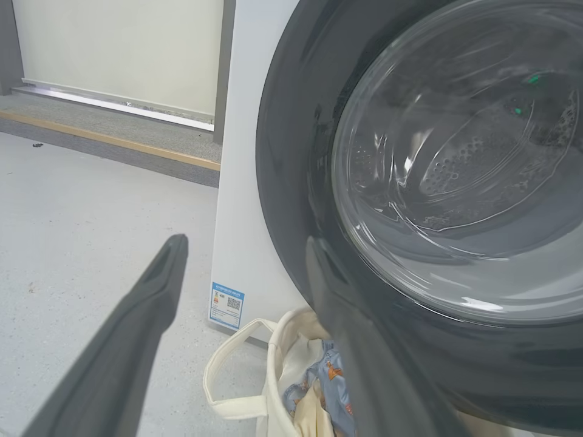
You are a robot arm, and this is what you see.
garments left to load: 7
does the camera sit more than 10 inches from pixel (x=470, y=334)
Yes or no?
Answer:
yes
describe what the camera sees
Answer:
A gripper's two dark fingers reach toward a white front-loading washing machine with a dark door ring, with a cream bag of cloth items below it on a pale grey floor.
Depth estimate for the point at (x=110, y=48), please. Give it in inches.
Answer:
The image puts the point at (x=110, y=48) at a depth of 45.9 inches.
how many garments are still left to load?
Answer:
7 garments
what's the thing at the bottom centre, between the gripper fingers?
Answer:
It's a cream fabric basket or bag with a loop handle and some cloth inside.
